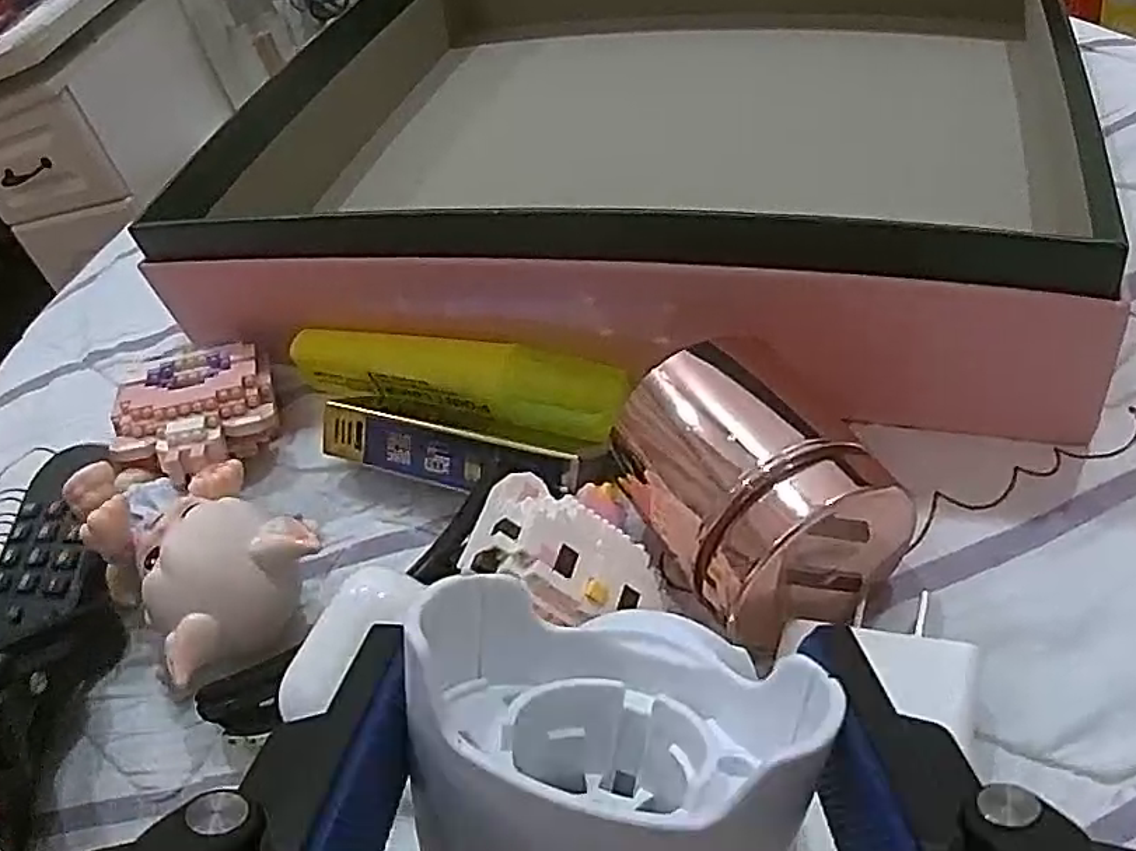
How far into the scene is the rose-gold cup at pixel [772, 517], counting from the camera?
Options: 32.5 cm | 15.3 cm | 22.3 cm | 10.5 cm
15.3 cm
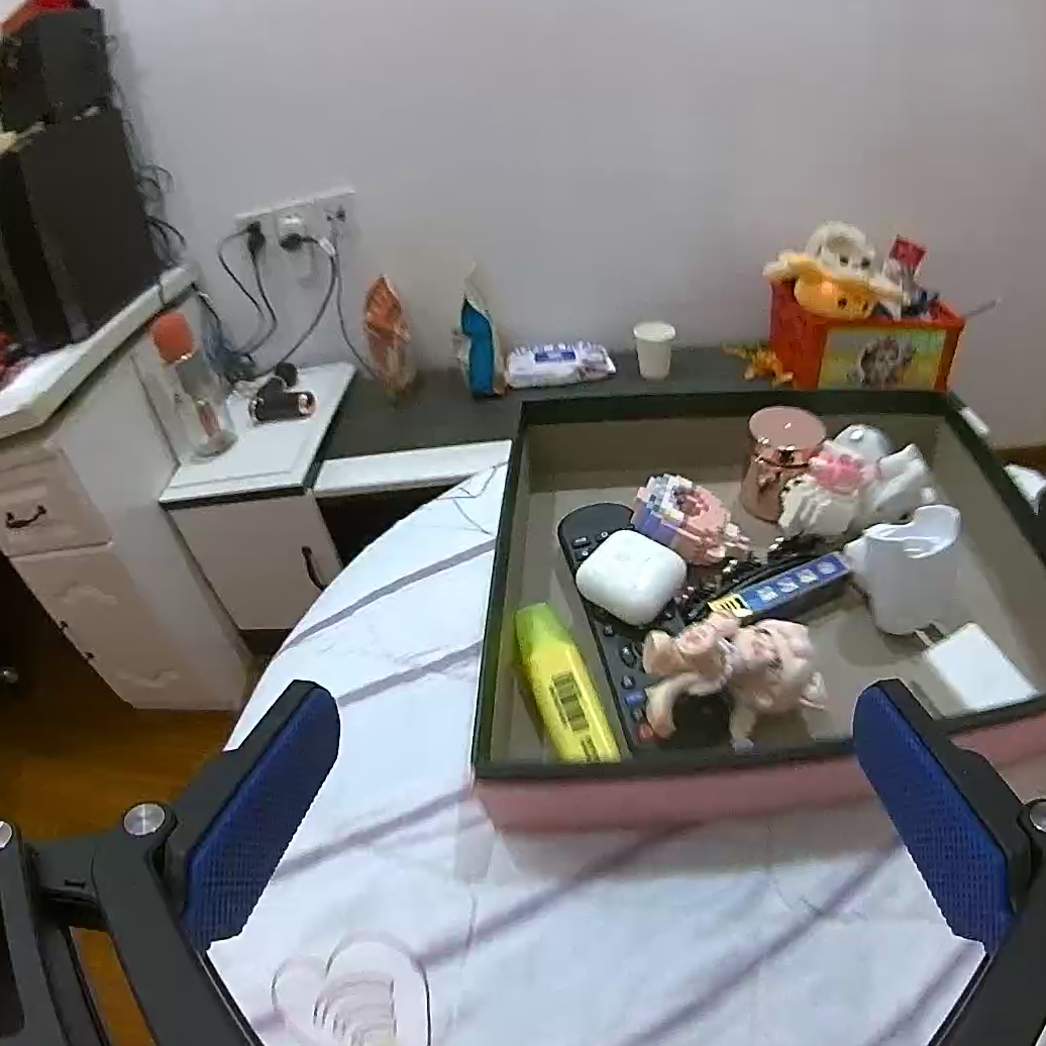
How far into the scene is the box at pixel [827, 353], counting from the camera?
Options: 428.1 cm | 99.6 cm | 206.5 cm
99.6 cm
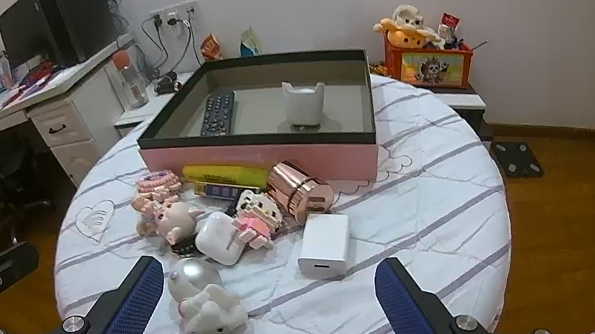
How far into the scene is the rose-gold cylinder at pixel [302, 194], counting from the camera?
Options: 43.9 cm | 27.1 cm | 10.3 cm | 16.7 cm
27.1 cm
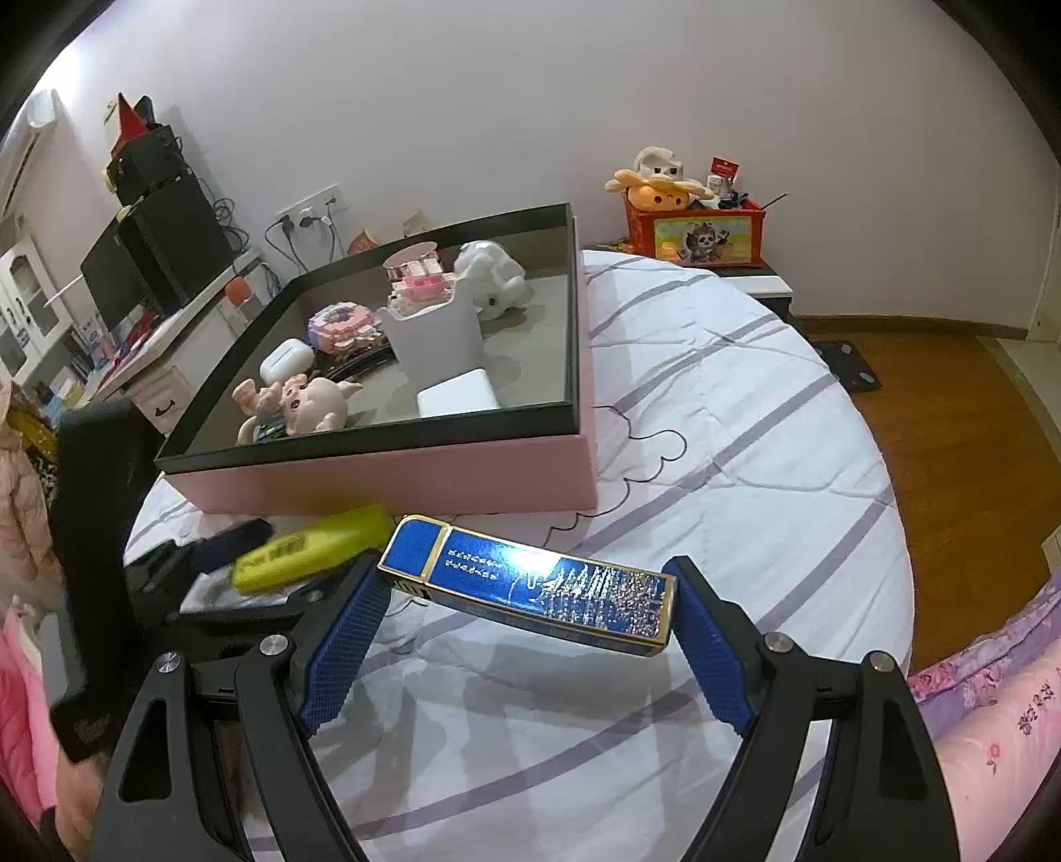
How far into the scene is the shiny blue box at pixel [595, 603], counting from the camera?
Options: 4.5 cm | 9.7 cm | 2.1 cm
9.7 cm
